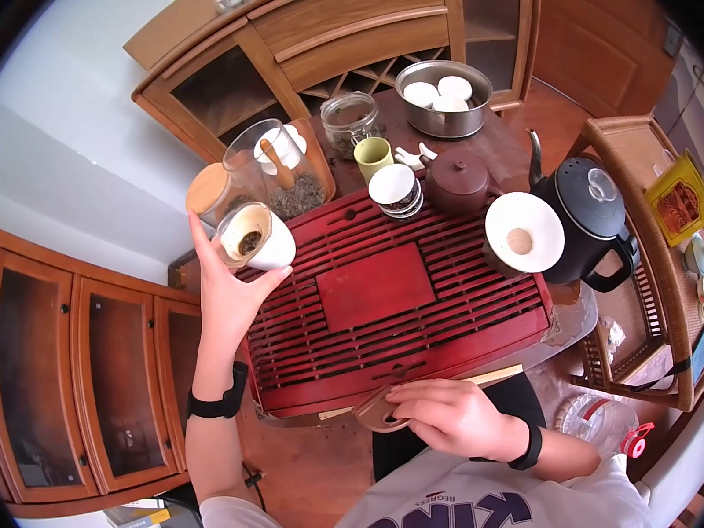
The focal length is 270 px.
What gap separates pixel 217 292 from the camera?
259 mm

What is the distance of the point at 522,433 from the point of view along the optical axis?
0.670 feet

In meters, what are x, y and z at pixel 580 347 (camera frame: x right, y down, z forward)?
(0.787, 0.265, 0.645)

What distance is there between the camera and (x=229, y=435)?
0.804ft

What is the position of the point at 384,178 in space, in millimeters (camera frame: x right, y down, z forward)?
(35, -93, 285)

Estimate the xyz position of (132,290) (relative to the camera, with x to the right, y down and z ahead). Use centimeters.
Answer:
(-81.9, 8.1, 75.7)

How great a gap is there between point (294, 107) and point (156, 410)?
3.849 feet

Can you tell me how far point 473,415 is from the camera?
0.649 feet

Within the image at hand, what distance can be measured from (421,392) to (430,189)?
0.241 metres

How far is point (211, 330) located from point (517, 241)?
1.089 feet

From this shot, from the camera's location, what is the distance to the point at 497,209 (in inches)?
9.10

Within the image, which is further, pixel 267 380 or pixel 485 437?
pixel 267 380

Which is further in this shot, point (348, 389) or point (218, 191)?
point (218, 191)

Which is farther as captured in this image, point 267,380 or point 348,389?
point 267,380

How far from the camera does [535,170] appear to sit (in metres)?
0.278

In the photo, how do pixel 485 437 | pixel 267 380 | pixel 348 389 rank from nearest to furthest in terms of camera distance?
pixel 485 437 < pixel 348 389 < pixel 267 380

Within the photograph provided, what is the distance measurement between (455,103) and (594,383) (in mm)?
933

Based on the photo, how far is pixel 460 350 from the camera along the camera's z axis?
286mm

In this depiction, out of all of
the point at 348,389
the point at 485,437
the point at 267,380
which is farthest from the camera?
the point at 267,380

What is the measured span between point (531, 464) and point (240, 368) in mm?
376

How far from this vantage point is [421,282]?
325 millimetres

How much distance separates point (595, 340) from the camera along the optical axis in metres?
0.559

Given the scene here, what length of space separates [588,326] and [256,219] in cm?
49.7
